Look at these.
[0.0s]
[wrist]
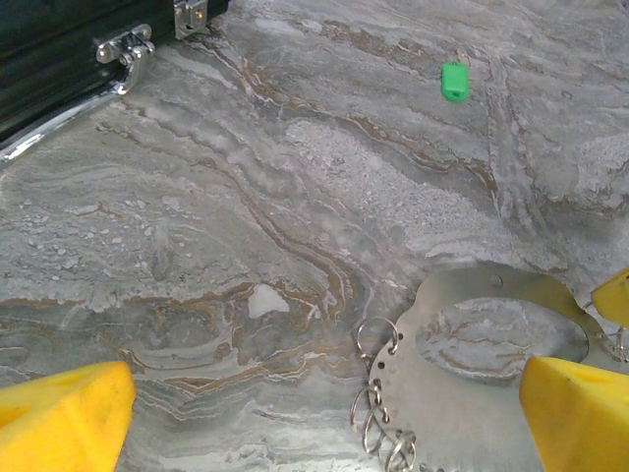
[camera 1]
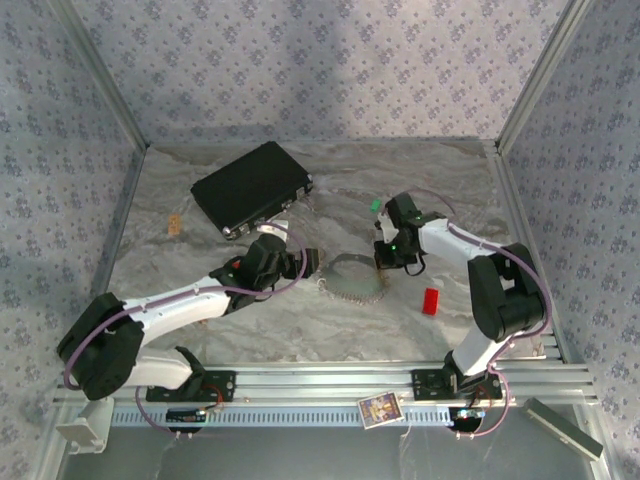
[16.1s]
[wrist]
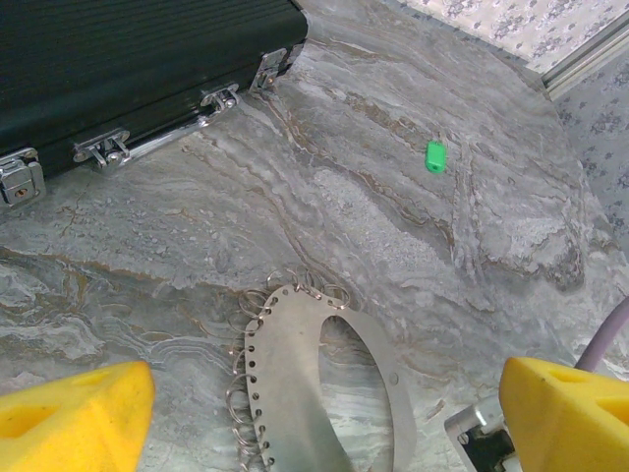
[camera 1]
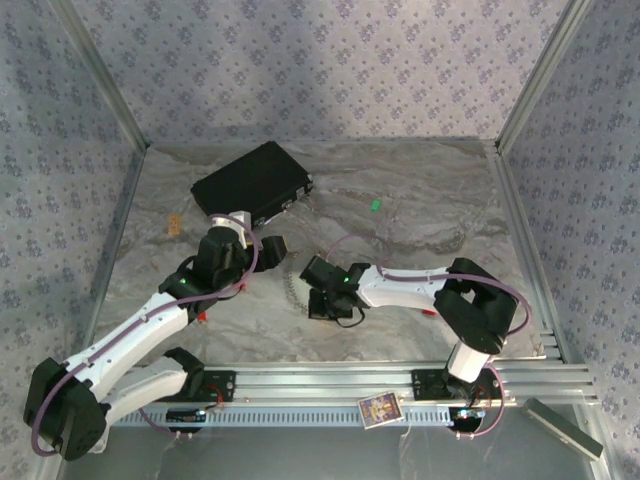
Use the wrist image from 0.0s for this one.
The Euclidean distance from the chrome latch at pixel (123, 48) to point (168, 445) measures 7.9 inches.
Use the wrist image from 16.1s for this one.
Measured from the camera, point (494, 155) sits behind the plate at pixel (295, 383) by 10.0 inches.
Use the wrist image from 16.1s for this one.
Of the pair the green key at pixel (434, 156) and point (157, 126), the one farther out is the green key at pixel (434, 156).
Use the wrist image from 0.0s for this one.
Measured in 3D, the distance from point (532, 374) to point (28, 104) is 9.3 inches.
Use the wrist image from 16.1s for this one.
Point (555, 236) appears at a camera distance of 20.0 inches.
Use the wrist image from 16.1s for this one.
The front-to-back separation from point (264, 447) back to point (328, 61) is 7.2 inches.
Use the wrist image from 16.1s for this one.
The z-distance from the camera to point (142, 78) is 8.6 inches.
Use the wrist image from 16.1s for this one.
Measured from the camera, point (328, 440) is 10.1 inches away.
